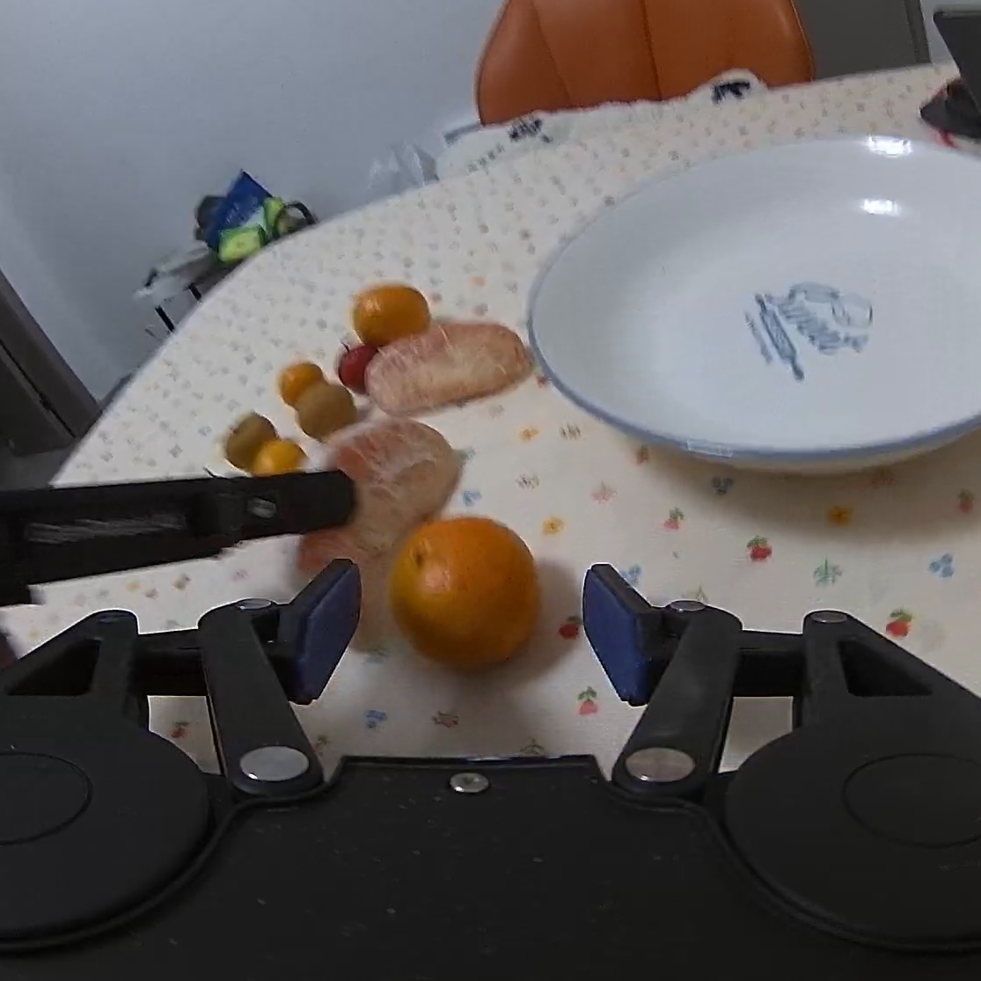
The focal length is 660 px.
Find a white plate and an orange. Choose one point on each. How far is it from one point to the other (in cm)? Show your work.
White plate: at (828, 303), depth ~ 22.0 cm
Orange: at (461, 577), depth ~ 14.0 cm
Difference across the image ~ 15.8 cm
Depth difference = 22.0 - 14.0 = 8.0 cm
Distance = sqrt(difference across the image**2 + depth difference**2) = sqrt(15.8**2 + 8.0**2) = 17.7 cm
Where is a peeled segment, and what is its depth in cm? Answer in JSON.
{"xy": [451, 363], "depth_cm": 27.7}
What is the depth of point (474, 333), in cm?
27.9
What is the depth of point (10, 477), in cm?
277.2
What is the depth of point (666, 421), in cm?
20.0
